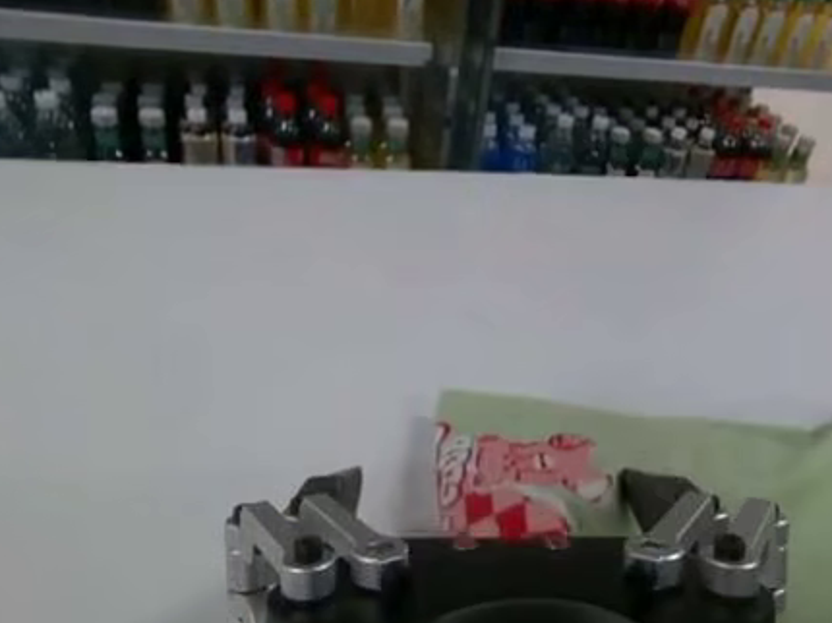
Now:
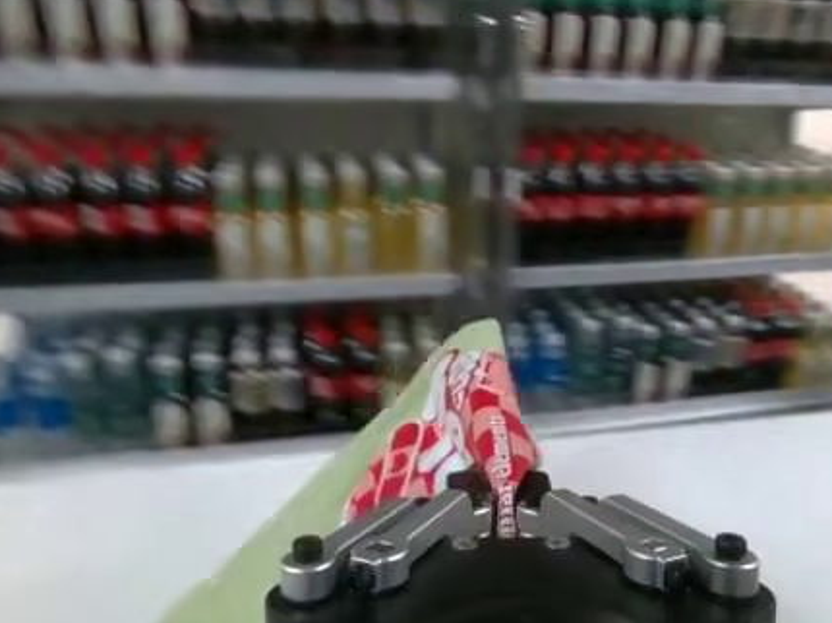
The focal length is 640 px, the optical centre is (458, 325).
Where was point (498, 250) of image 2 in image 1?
[478, 23]
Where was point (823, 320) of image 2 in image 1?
[792, 143]
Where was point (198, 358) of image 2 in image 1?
[143, 114]
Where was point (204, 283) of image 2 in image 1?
[145, 21]
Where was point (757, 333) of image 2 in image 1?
[727, 150]
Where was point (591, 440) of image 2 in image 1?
[589, 183]
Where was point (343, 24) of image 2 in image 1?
out of view
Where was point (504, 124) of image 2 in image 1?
out of view
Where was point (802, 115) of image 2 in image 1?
out of view
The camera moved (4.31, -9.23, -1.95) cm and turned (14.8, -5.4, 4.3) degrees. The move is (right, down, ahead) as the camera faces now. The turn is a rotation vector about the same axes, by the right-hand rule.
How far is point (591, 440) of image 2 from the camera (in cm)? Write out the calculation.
In image 1: (589, 183)
Lens distortion: small
Without the rotation = (589, 183) rotated by (-14.8, 5.4, -4.3) degrees = (644, 338)
Shift in y = 338 - 440 = -102 px
Pixels from centre = 338 - 325 = 13 px
Depth = (focal length * move down - pixels from centre * move ahead) / shift = (640 * (-9.23) - 13 * (-1.95)) / (-102) = (-5907.2 - (-25.35)) / (-102) = -5881.85 / (-102) = 57.7 cm
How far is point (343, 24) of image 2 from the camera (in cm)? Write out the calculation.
In image 1: out of view, so can't triangulate
Estimated depth ~ 108.7 cm
